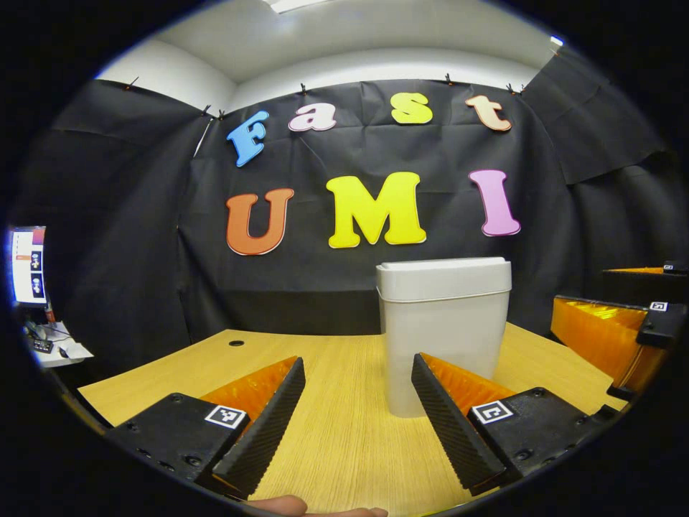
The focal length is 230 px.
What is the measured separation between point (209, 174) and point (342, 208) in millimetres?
665

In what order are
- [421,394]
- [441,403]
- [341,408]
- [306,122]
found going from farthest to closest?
[306,122] > [341,408] > [421,394] > [441,403]

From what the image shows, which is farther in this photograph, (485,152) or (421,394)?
(485,152)

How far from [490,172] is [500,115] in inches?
17.52

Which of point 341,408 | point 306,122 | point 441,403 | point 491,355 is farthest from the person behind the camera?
point 306,122

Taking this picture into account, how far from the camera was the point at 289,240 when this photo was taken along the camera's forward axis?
0.808 m

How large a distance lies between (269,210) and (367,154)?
1.479 feet

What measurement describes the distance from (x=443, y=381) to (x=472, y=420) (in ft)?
0.148

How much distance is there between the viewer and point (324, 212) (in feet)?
2.650

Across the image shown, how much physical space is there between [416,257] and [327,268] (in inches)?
12.24

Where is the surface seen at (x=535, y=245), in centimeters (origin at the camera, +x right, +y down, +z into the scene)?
(71.1, -5.9, 63.9)

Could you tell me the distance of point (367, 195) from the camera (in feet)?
2.585

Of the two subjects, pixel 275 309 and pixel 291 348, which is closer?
pixel 291 348

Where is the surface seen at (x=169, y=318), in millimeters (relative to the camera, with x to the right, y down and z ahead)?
(-728, 271, 709)

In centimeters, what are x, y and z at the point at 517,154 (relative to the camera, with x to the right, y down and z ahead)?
(71.2, -51.0, 65.9)

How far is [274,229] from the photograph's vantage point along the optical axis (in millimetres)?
824

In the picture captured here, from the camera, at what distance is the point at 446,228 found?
0.742 m

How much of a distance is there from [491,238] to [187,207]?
1251mm

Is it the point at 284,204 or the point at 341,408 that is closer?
the point at 341,408

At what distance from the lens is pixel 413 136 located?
777mm

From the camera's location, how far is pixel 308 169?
0.845 m

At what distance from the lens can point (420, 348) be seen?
25.8cm

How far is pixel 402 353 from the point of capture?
264mm
